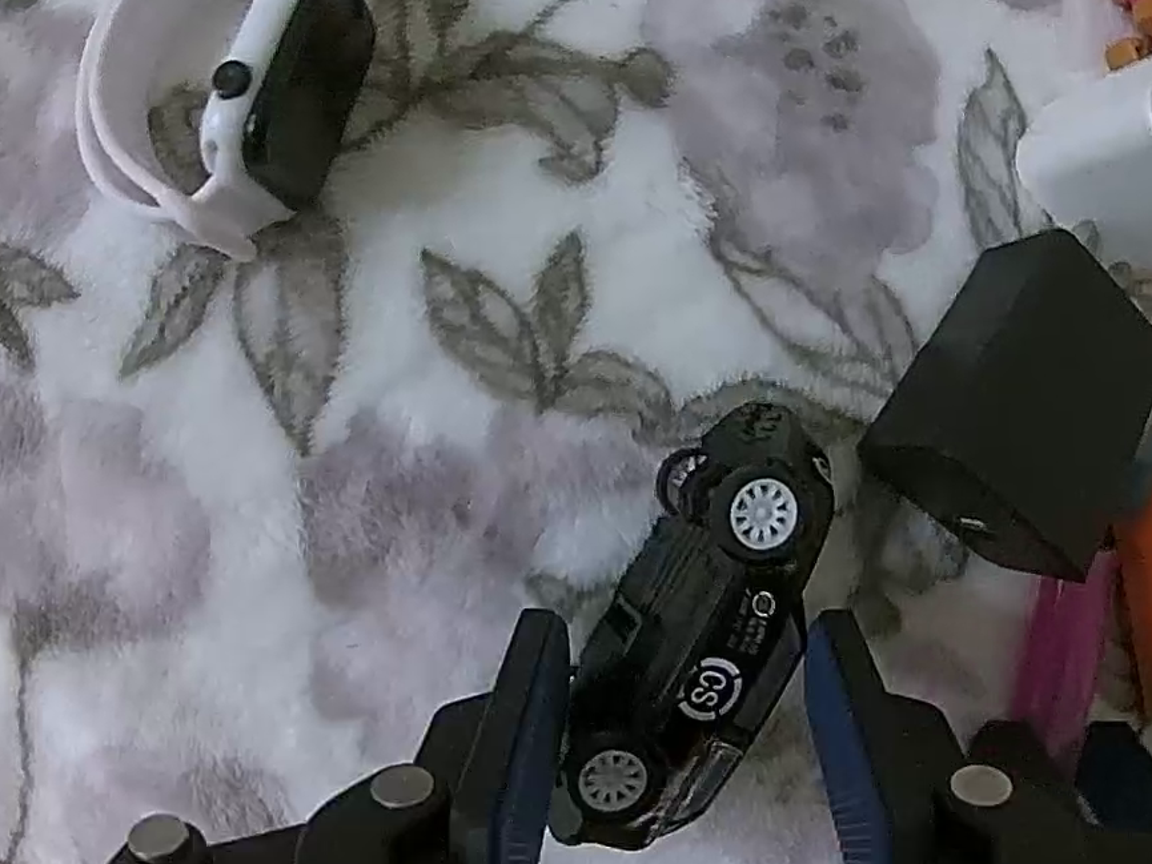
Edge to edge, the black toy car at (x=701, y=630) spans 3 cm.
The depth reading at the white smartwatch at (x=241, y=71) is 9 cm.
